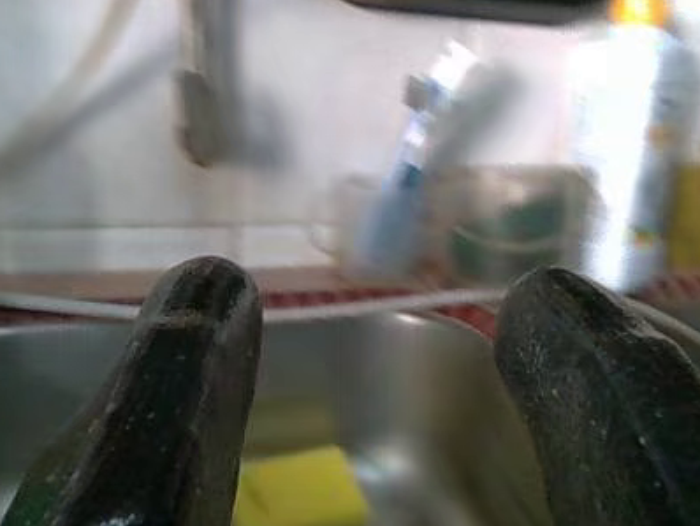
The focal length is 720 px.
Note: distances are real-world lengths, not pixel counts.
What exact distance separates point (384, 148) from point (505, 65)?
4.87 inches

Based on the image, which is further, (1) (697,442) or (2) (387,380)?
(2) (387,380)

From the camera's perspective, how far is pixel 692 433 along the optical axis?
6.6cm

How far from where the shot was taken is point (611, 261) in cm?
55.9

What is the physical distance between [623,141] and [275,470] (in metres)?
0.36

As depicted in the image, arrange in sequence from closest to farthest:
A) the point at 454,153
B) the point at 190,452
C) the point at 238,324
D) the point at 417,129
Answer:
1. the point at 190,452
2. the point at 238,324
3. the point at 417,129
4. the point at 454,153

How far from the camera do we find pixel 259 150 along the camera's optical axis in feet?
1.88

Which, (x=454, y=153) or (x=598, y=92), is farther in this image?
(x=454, y=153)

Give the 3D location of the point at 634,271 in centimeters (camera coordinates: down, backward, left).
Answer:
(0.7, -56.6, -22.4)

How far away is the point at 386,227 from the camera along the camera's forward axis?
547 millimetres

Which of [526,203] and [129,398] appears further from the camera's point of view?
[526,203]

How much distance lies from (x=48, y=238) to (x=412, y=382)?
12.13 inches

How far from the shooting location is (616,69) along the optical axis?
53.1 cm

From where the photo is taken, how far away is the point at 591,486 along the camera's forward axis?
7.7cm

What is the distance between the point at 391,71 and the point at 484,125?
9.5 cm

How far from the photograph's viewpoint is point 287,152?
0.58m

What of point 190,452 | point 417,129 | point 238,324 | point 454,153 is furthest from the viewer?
point 454,153

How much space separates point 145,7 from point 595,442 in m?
0.52

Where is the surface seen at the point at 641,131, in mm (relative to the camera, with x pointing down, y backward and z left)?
(-98, -529, -216)

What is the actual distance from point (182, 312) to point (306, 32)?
19.97 inches

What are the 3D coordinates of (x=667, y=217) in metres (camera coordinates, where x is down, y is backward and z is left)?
(-0.041, -0.633, -0.281)

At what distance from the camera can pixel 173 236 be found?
0.58 metres

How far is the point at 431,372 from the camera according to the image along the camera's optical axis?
1.757 ft
